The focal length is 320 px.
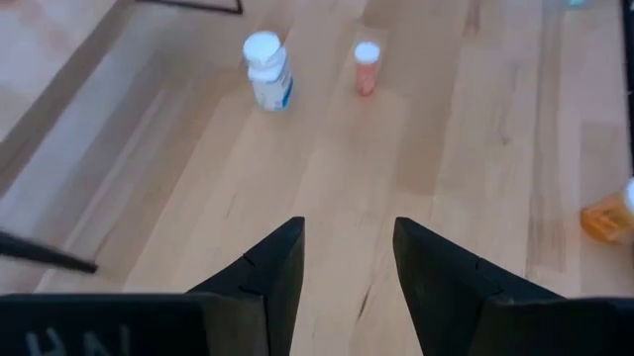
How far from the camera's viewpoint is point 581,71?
386 millimetres

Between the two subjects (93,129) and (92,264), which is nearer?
(92,264)

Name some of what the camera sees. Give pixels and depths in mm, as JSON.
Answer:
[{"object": "pink bottle", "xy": [367, 67], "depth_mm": 355}, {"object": "white bottle", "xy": [267, 71], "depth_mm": 345}]

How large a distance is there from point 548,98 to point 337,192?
27.5cm

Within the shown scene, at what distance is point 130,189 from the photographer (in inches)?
14.88

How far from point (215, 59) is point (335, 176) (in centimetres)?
25.2

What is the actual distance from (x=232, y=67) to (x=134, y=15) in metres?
0.217

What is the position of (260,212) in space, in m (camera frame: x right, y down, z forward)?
(-0.066, 0.034, 0.351)

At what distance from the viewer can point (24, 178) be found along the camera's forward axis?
1.303ft

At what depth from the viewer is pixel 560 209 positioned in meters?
0.320

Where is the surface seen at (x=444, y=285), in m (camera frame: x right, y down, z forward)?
(0.027, 0.023, 0.070)

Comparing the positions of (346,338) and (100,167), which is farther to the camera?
(100,167)

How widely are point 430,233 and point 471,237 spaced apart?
0.843 ft

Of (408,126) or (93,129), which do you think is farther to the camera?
(93,129)

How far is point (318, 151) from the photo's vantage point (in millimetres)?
374

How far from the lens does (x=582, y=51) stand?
397 mm

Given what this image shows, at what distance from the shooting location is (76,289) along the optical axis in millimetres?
334

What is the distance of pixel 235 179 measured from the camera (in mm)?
370
